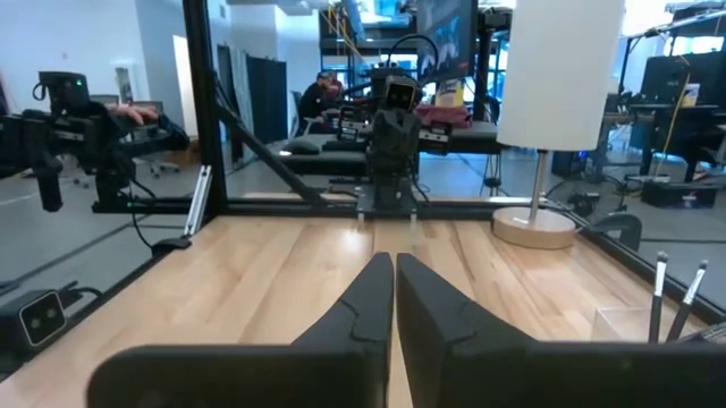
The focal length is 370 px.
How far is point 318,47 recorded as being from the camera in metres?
4.969

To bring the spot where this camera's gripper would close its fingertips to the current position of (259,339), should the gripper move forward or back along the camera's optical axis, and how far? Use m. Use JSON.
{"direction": "forward", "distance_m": 0.286}

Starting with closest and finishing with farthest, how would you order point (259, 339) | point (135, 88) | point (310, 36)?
point (259, 339), point (135, 88), point (310, 36)

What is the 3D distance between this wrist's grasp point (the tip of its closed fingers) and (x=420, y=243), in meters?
0.549

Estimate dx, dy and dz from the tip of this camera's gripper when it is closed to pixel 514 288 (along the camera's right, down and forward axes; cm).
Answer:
(20.0, 9.4, 39.0)

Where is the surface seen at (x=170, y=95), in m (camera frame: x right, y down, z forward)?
(-2.410, -1.407, 4.655)

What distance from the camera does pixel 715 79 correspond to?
11.571 feet

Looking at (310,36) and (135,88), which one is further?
(310,36)

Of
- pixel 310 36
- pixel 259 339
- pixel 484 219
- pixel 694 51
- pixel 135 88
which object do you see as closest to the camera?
pixel 259 339

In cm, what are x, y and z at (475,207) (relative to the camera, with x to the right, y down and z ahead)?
(24.8, 0.4, 78.8)

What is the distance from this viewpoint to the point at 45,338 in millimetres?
377

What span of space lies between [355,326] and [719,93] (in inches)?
197.82

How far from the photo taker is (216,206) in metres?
0.771

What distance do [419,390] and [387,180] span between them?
0.688 meters

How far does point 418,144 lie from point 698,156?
4.626 m

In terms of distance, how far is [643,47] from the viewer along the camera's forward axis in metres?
3.863

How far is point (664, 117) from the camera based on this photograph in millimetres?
3753

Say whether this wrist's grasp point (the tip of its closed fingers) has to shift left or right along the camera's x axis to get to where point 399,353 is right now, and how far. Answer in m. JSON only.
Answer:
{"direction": "right", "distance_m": 0.030}

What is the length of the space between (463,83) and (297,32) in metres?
4.526

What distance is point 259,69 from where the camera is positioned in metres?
5.013

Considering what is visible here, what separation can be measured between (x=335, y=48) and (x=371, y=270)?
5.239m

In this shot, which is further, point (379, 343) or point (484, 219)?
point (484, 219)

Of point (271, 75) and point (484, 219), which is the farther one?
point (271, 75)

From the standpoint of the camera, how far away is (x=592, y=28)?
1.749 ft

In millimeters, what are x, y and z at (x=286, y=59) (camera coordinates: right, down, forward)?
(-1028, -2049, 5121)

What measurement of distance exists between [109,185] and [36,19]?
4.726m

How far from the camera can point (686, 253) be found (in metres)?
2.621
